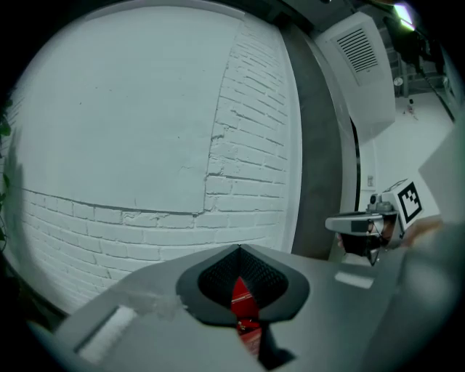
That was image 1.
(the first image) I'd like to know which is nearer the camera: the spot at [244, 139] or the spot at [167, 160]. the spot at [167, 160]
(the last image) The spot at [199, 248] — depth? 34.7cm
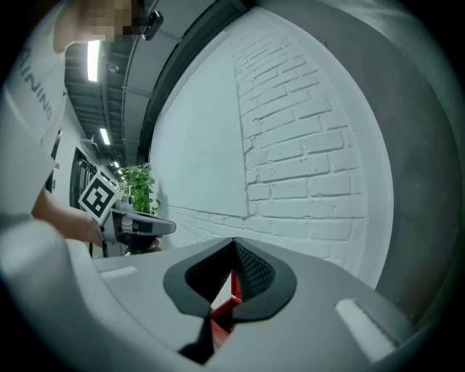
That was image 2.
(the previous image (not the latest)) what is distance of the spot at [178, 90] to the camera 28.3cm
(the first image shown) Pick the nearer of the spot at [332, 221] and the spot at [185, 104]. the spot at [332, 221]
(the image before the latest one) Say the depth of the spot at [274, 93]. 45.0cm
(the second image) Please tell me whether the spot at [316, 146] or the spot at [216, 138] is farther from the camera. the spot at [216, 138]
